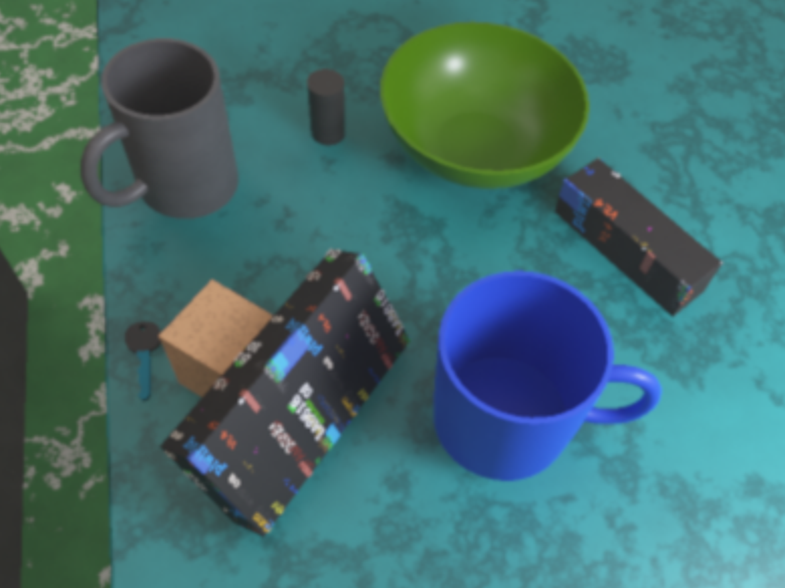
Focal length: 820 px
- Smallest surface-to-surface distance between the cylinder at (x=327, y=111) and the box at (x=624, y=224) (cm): 16.7 cm
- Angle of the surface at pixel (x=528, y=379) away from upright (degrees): 89°
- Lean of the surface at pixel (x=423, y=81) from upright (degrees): 39°
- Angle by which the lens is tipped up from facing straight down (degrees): 34°
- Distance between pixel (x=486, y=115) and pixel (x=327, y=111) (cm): 12.8 cm
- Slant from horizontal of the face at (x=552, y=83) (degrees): 62°
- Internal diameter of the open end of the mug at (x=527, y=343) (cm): 8.8 cm
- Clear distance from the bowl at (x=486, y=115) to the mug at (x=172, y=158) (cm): 10.5 cm
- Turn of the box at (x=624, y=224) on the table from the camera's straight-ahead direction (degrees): 43°
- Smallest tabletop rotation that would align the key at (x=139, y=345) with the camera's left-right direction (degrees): 81°
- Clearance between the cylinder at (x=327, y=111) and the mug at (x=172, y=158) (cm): 6.1 cm
